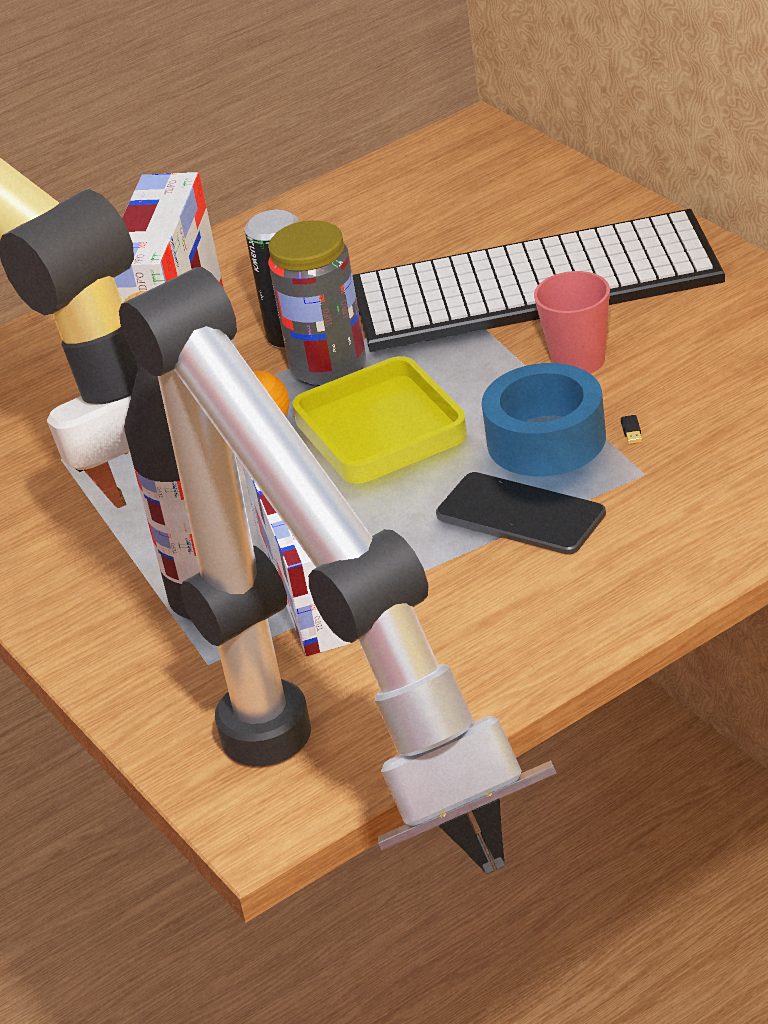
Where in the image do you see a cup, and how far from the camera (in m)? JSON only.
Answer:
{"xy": [574, 318], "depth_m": 2.109}

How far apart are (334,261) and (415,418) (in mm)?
165

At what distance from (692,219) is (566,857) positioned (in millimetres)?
812

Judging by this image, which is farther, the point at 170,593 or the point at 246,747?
the point at 170,593

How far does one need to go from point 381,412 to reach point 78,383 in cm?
34.8

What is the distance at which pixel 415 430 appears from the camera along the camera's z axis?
6.958 ft

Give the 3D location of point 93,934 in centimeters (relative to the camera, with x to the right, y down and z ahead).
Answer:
(-34.6, 50.3, 271.5)

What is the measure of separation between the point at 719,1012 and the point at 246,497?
0.856 m

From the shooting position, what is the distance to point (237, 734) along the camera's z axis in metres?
1.782

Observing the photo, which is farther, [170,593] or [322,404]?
[322,404]

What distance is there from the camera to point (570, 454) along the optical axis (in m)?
2.033

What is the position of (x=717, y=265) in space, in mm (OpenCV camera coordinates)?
(330, -244, 2251)

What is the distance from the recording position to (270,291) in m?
2.219

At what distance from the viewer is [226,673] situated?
1.766 metres

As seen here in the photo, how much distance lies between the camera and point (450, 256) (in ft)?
7.654

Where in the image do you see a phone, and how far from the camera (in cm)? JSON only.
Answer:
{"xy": [521, 512], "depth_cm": 199.4}

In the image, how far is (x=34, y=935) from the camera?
272.6cm

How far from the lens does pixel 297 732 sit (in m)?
1.791

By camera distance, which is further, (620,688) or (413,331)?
(413,331)
